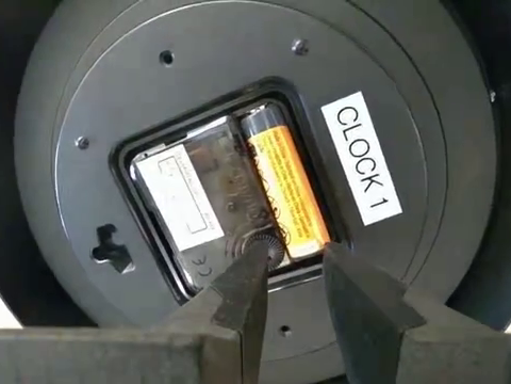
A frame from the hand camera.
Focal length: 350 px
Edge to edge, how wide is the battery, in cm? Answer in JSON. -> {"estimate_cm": 1.3}
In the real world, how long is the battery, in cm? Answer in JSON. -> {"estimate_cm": 4.8}
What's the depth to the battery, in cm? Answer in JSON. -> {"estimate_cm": 10.4}
